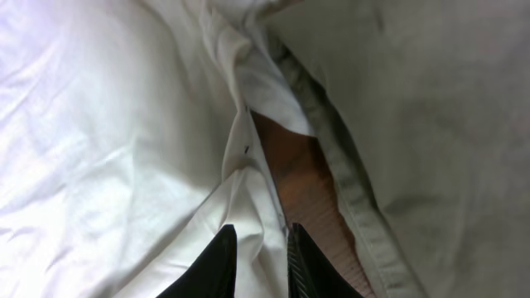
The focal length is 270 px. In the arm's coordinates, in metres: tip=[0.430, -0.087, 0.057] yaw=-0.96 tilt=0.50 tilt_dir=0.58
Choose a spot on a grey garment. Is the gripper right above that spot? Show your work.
Grey garment: pixel (418, 63)
Where the gripper would land: (261, 215)
Error right in the image ≈ 0.061 m
Error up in the image ≈ 0.068 m
Image right, in the arm's axes = (cos(yaw), sin(yaw)) = (cos(-0.96), sin(-0.96)) = (0.574, -0.819)
Image up, in the arm's axes = (-sin(yaw), cos(yaw)) = (0.819, 0.574)
Move = error right × image right + error up × image up = 0.061 × (0.574, -0.819) + 0.068 × (0.819, 0.574) = (0.091, -0.011) m
Target = tip + move = (0.430, -0.087) + (0.091, -0.011) = (0.521, -0.098) m
Length of the move = √(0.091² + (-0.011)²) = 0.092 m
Lined up (within 0.02 m)? 0.092 ≥ 0.02, so no
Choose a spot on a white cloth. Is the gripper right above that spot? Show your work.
White cloth: pixel (133, 165)
Where the gripper would land: (261, 215)
Error right in the image ≈ -0.077 m
Error up in the image ≈ 0.028 m
Image right, in the arm's axes = (cos(yaw), sin(yaw)) = (cos(-0.96), sin(-0.96)) = (0.574, -0.819)
Image up, in the arm's axes = (-sin(yaw), cos(yaw)) = (0.819, 0.574)
Move = error right × image right + error up × image up = -0.077 × (0.574, -0.819) + 0.028 × (0.819, 0.574) = (-0.021, 0.079) m
Target = tip + move = (0.430, -0.087) + (-0.021, 0.079) = (0.409, -0.008) m
Length of the move = √((-0.021)² + 0.079²) = 0.082 m
Lined up (within 0.02 m)? 0.082 ≥ 0.02, so no
